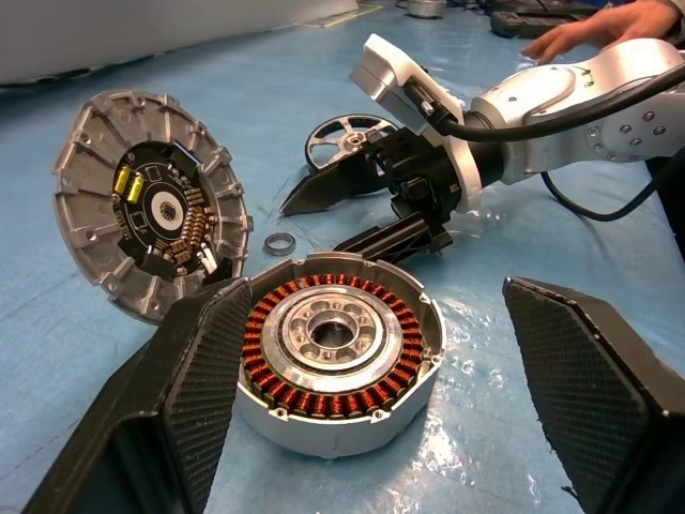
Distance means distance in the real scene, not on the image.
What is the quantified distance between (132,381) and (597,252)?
0.954ft

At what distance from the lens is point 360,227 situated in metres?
0.279

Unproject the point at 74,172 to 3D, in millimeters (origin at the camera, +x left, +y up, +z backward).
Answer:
(85, 29, -132)

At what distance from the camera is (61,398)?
0.599 feet

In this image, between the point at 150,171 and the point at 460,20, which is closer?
the point at 150,171

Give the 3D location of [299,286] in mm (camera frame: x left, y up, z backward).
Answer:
(20, -11, -196)

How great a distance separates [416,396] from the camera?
0.155 m

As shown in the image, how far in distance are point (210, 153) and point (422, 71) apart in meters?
0.116

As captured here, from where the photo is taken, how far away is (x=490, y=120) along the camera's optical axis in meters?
0.244

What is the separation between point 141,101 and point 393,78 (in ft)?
0.391

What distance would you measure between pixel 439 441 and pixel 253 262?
0.465 ft

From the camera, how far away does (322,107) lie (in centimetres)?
47.1

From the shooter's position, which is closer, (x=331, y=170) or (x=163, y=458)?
(x=163, y=458)

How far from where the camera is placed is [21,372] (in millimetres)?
193

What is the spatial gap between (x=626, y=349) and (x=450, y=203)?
183 mm

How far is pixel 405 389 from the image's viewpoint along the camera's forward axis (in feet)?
0.523

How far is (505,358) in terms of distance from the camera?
0.675 feet

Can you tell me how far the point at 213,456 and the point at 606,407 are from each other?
0.068m

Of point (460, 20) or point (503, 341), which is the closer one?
point (503, 341)

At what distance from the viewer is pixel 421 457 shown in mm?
166

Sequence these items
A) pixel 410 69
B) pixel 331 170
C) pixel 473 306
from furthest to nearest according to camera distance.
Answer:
pixel 331 170 > pixel 473 306 > pixel 410 69

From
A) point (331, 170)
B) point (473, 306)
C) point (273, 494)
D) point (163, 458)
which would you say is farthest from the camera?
point (331, 170)

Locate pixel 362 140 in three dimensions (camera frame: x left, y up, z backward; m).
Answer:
(-0.015, 0.095, -0.325)
